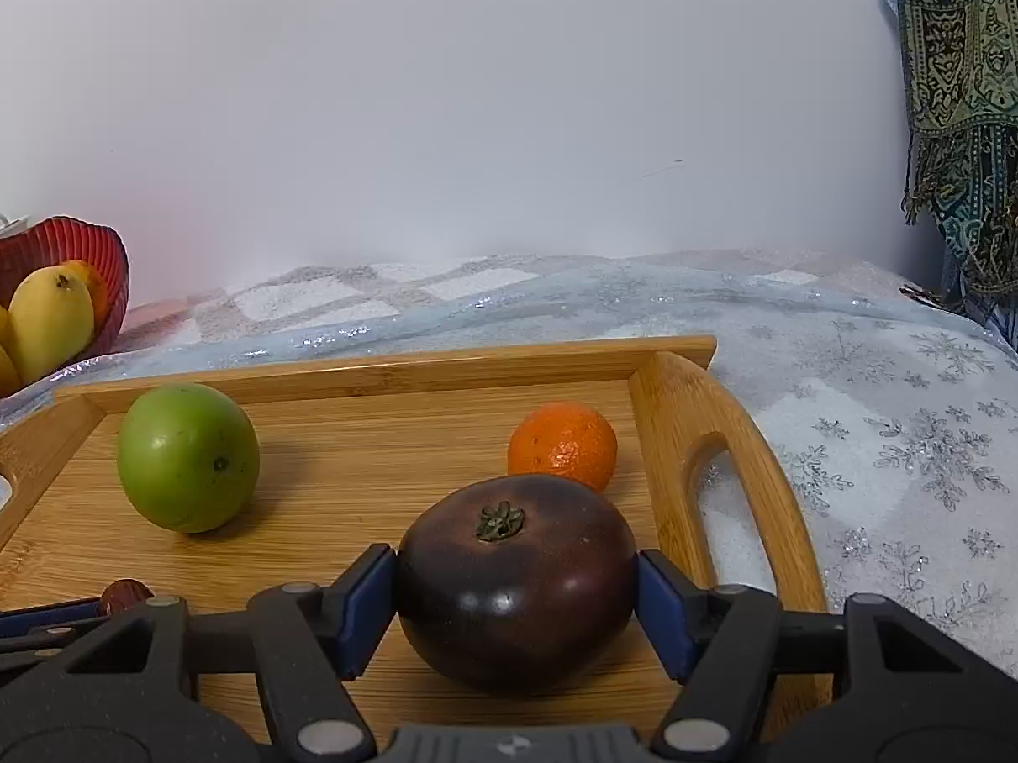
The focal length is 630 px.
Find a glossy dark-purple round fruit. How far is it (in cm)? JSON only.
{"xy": [516, 577], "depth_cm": 12.3}
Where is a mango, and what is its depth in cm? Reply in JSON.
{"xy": [50, 304], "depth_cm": 34.3}
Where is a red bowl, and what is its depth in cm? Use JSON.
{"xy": [2, 263], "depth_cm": 42.8}
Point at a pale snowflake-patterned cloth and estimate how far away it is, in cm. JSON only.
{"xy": [951, 491], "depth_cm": 22.2}
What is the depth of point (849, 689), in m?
0.063
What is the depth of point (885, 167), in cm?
51.5
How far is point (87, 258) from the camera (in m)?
0.442
